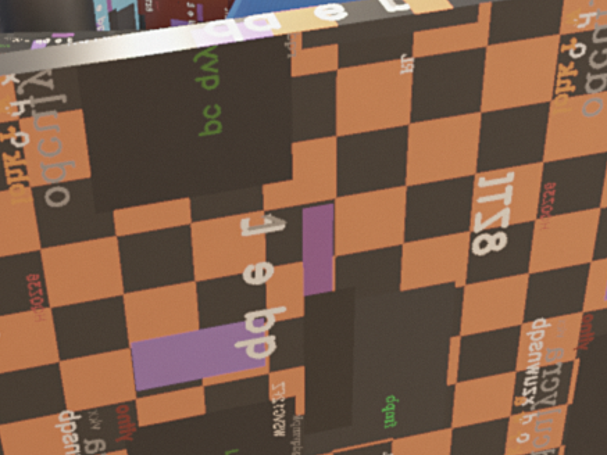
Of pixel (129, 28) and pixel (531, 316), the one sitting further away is pixel (129, 28).
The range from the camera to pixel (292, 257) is 594 millimetres.
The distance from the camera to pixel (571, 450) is 747 millimetres.
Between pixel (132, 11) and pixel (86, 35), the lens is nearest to pixel (86, 35).
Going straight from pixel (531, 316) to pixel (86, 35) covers 458 millimetres.
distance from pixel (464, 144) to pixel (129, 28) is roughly 879 millimetres
